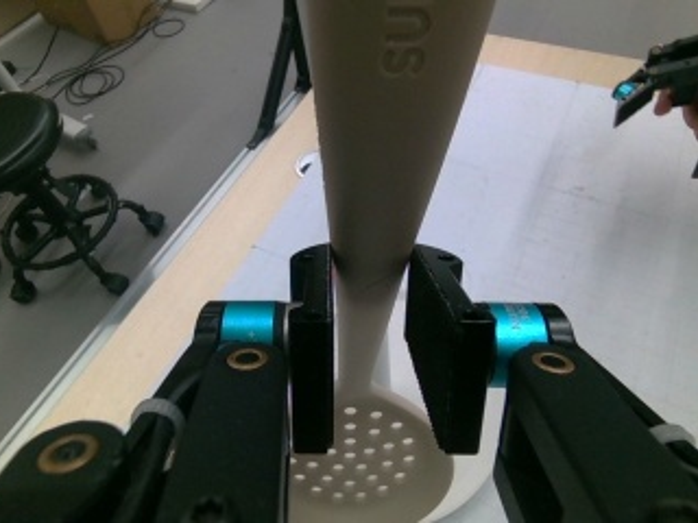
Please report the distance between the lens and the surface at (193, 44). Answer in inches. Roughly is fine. I'd estimate 75 in.
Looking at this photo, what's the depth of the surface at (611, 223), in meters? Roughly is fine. About 0.50 m.
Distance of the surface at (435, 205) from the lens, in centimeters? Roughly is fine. The camera is 53 cm from the surface at (435, 205).
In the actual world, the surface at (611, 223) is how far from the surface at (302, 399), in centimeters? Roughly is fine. roughly 51 cm
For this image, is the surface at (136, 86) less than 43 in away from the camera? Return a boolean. False
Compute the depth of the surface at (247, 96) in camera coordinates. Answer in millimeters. Estimated at 1687 mm.
